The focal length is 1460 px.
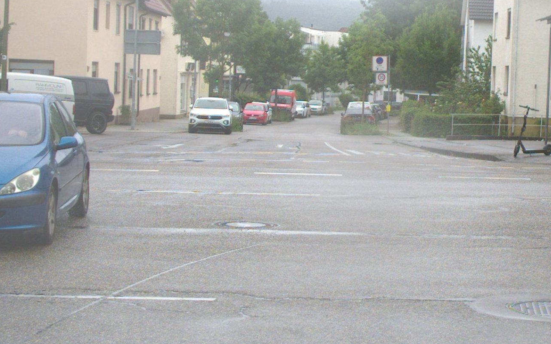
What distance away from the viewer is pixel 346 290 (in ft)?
40.6

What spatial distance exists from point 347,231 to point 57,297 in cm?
557

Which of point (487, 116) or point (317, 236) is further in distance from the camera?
point (487, 116)

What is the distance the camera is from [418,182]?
73.6 feet

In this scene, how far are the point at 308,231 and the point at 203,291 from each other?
14.4 feet

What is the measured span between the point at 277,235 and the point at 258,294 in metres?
4.00

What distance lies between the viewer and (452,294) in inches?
479

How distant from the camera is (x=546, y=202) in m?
20.1

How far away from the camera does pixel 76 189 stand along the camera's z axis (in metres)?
15.5

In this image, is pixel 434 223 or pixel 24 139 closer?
pixel 24 139

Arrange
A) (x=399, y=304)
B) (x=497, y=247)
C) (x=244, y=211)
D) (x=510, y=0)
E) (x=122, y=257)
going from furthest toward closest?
(x=510, y=0) → (x=244, y=211) → (x=497, y=247) → (x=122, y=257) → (x=399, y=304)

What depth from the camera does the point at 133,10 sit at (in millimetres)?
71627

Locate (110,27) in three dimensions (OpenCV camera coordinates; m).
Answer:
(-7.25, -6.32, 64.57)

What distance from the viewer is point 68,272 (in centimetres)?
1315

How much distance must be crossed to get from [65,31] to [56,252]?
4831 centimetres

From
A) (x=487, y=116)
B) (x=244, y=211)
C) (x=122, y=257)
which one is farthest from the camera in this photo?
(x=487, y=116)

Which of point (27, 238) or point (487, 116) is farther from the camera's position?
point (487, 116)

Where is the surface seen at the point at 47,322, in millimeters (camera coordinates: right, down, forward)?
(-1660, 1092, 10694)

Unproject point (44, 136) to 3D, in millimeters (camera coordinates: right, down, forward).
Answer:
(-2524, -389, 16074)

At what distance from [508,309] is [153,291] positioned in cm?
293

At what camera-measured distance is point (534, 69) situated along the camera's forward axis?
228ft

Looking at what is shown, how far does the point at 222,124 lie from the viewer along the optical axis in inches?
2436

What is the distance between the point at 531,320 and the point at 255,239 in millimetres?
5055
